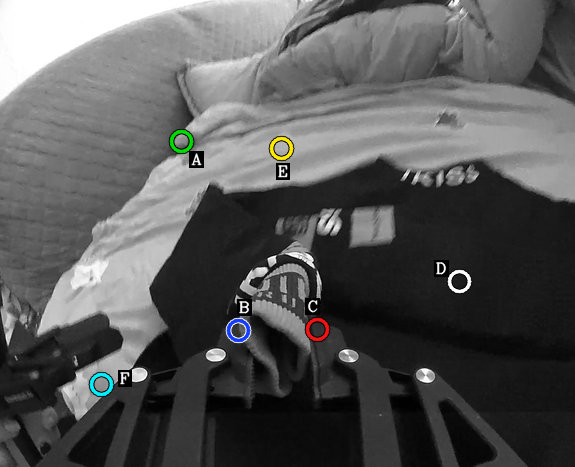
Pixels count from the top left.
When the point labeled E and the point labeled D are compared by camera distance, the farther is the point labeled E.
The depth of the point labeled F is 189 millimetres.
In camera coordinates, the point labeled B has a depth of 92 millimetres.
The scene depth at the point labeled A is 637 millimetres.
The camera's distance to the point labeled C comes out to 92 millimetres.
